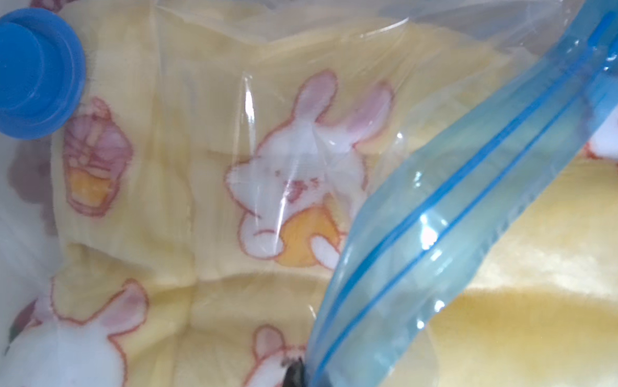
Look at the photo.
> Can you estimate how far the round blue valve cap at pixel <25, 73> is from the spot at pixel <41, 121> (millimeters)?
23
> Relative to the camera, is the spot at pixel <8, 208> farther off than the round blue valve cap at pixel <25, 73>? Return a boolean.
true
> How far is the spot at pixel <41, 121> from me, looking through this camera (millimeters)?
182
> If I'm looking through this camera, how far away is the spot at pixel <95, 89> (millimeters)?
189
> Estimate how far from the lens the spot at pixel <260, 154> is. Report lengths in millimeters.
179
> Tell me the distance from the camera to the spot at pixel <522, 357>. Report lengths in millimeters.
128
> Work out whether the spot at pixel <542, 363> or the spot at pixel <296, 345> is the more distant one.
spot at pixel <296, 345>
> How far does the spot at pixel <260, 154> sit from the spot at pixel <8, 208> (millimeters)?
153
